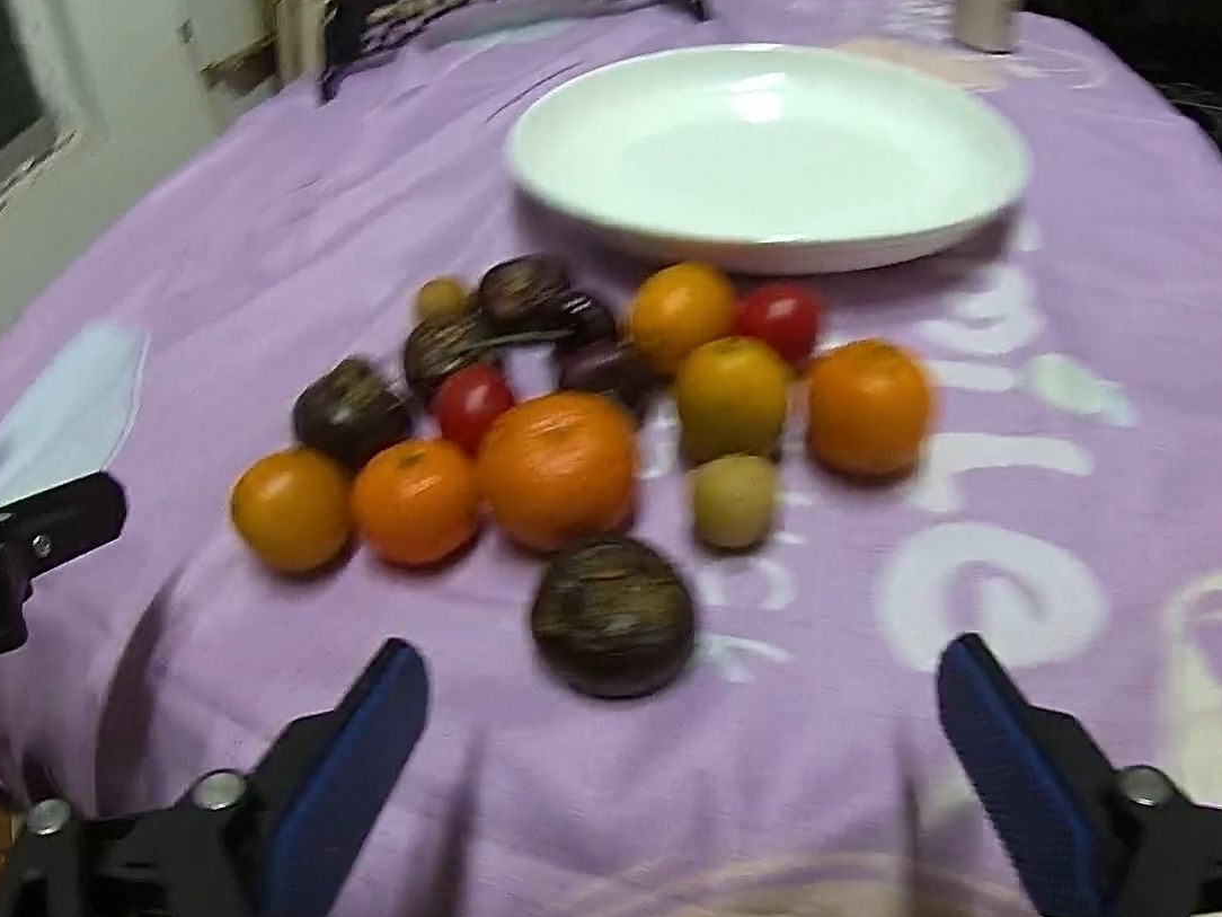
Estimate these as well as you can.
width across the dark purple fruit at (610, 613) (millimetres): 37
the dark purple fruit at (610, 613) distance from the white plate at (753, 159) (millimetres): 269
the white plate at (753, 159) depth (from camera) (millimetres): 336
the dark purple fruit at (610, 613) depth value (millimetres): 151
